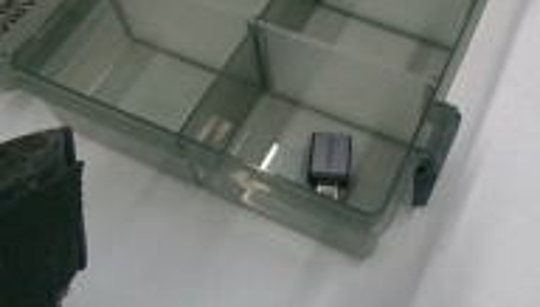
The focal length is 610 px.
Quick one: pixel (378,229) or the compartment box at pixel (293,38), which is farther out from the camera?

the compartment box at pixel (293,38)

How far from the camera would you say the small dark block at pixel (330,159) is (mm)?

Roughly 214 mm from the viewpoint.

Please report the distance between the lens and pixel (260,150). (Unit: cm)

It's 22.5 cm away.

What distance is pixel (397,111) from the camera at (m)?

Depth: 0.204 m.

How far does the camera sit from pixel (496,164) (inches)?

Approximately 8.5 in.

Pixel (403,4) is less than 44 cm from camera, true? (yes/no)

Yes.

